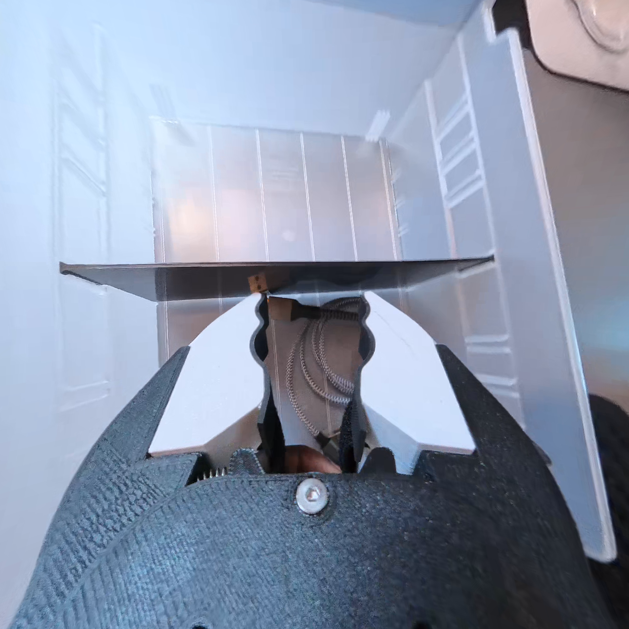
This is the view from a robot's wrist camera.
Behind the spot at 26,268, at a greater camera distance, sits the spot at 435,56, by 75 millimeters.
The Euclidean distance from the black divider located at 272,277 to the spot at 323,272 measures 27 millimeters.
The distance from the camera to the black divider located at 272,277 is 138 millimeters.
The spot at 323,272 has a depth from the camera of 134 millimeters.
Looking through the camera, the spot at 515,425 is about 65 millimeters away.
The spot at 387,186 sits 222 millimeters from the camera.
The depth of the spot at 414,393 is 74 millimeters.
